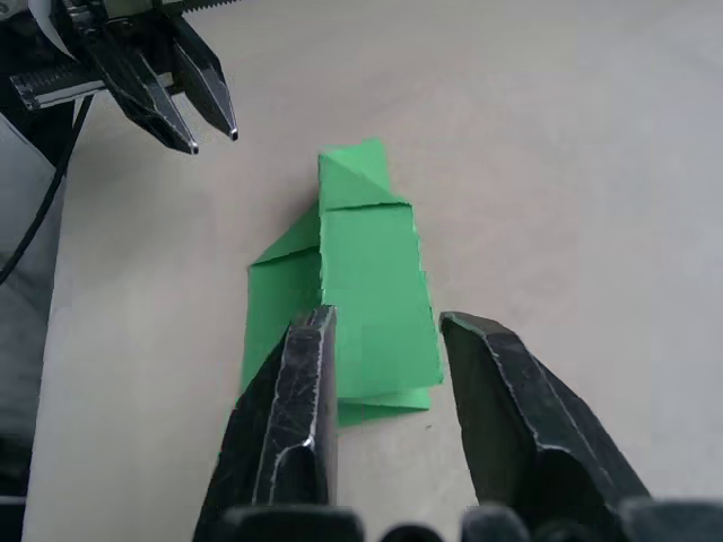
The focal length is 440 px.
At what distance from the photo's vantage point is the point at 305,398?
65mm

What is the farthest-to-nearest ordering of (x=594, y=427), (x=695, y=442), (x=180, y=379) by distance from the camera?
(x=180, y=379)
(x=695, y=442)
(x=594, y=427)

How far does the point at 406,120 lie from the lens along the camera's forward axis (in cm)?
29.0

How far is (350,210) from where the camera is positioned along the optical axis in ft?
0.659

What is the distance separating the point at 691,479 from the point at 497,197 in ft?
0.489

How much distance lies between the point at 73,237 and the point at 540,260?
285 mm

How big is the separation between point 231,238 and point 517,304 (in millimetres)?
159

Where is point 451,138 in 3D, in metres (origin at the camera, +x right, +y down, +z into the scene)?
(0.055, -0.080, 0.273)

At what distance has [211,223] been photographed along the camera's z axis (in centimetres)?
26.5

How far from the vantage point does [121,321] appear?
235 millimetres

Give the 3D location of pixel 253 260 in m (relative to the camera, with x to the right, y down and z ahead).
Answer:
(-0.059, -0.004, 0.242)

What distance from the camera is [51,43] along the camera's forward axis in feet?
0.637

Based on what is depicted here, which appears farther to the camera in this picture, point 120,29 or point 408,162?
point 408,162

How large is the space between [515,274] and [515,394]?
157mm

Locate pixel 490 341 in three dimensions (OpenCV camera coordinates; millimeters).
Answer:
(22, 13, 75)

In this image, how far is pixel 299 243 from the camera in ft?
0.778

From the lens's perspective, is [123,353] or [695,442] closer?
[695,442]

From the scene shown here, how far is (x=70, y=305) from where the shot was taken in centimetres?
25.0

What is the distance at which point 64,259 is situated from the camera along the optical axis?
0.906 ft

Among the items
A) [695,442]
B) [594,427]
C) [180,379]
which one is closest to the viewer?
[594,427]

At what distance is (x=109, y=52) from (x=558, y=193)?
0.723ft

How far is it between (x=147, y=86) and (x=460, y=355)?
0.538ft

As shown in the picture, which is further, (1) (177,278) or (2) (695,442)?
(1) (177,278)
